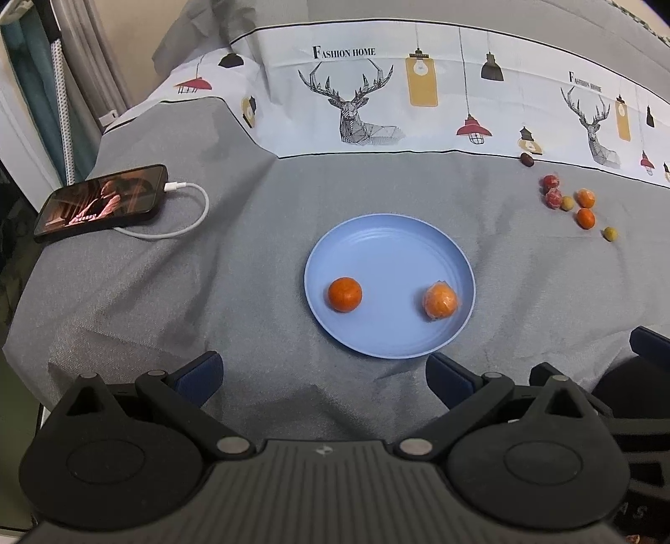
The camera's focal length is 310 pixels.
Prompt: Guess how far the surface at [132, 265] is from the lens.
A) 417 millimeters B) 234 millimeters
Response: B

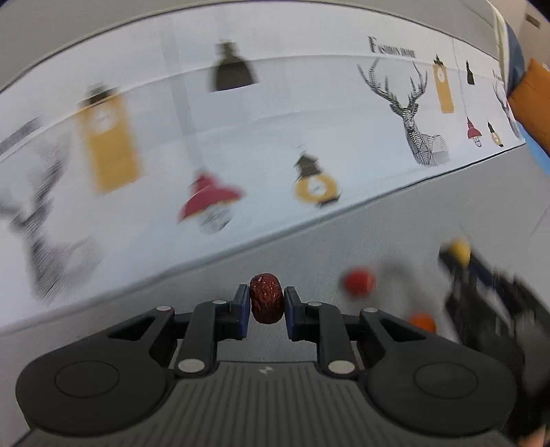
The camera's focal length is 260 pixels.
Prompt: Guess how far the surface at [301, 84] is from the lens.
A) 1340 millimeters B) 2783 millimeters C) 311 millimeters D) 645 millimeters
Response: C

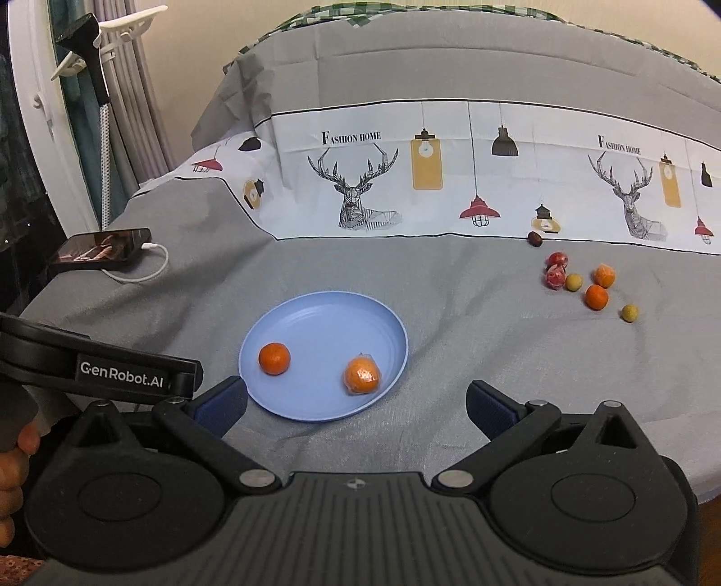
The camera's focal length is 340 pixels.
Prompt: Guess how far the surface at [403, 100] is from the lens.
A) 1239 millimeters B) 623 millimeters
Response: B

